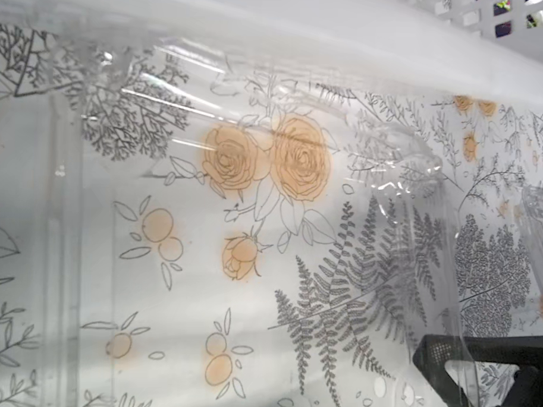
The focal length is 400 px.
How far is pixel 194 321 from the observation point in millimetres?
157

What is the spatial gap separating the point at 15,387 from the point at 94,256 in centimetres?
4.3

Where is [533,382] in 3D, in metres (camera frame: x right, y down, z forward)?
(0.124, 0.080, 0.189)

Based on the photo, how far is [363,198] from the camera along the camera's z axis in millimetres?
226

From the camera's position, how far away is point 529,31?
0.653 feet

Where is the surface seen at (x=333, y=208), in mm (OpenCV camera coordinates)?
(33, 3, 211)

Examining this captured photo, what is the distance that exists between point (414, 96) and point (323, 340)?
160 mm

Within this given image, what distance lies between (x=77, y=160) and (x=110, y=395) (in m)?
0.076

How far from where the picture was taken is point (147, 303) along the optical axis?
0.478 feet

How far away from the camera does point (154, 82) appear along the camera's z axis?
0.154 m

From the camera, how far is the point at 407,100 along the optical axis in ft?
0.851

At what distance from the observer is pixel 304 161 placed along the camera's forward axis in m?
0.200

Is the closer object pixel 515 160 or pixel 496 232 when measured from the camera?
pixel 496 232

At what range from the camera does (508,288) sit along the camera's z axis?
33.3 centimetres

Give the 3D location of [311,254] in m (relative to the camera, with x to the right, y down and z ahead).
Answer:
(0.020, 0.024, 0.198)

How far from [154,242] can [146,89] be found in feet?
0.177

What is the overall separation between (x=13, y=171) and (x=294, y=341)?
131mm

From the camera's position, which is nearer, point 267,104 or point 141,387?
point 141,387

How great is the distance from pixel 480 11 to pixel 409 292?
15.0cm

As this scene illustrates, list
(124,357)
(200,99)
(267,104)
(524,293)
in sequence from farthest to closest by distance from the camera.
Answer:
(524,293)
(267,104)
(200,99)
(124,357)

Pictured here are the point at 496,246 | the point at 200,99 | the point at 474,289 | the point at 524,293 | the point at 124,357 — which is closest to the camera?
the point at 124,357

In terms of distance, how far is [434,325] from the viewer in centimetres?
26.2

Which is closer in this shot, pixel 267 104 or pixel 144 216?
pixel 144 216
